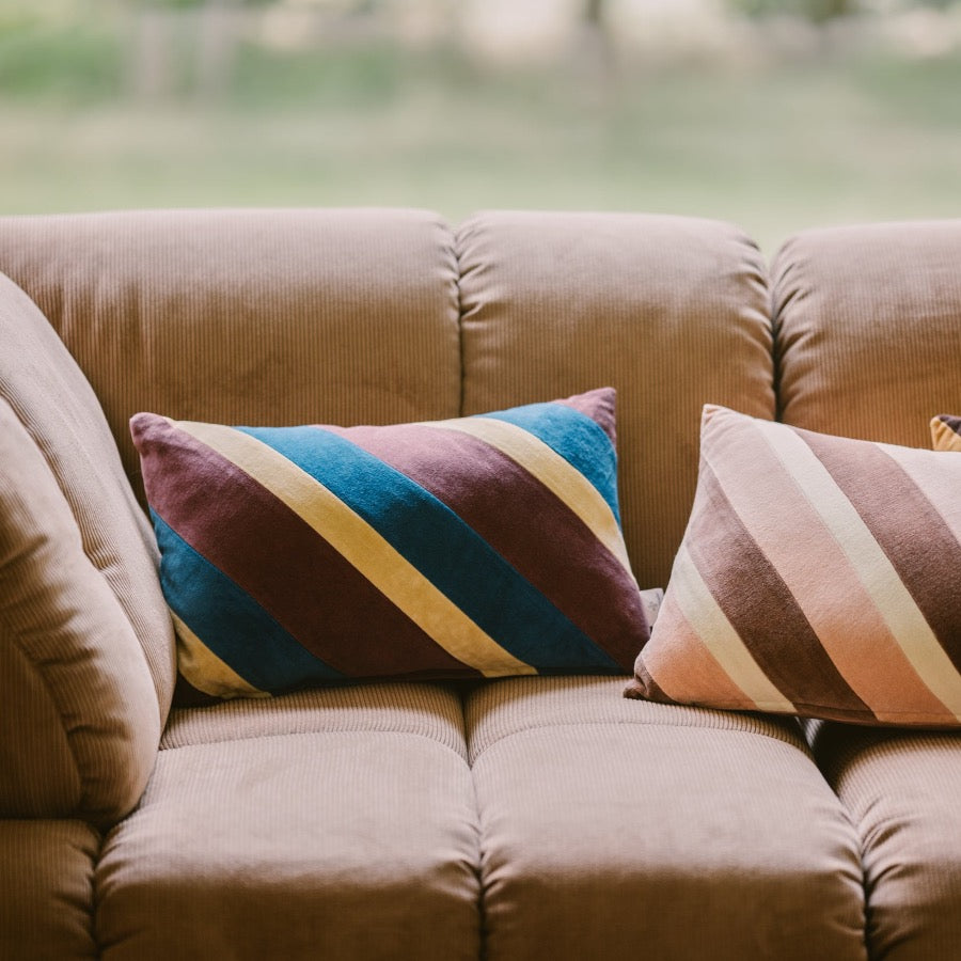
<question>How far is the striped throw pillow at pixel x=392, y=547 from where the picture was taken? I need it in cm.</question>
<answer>Around 211.7 centimeters.</answer>
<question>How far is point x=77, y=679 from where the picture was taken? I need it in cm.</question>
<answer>Around 182.5 centimeters.</answer>
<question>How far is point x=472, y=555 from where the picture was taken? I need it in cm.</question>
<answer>Around 213.5 centimeters.</answer>
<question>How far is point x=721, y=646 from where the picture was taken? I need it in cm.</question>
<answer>Around 204.3 centimeters.</answer>
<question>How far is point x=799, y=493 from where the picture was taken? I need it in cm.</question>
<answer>Around 209.8 centimeters.</answer>
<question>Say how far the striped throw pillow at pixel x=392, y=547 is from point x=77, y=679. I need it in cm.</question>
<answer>Roughly 44.2 centimeters in a straight line.</answer>
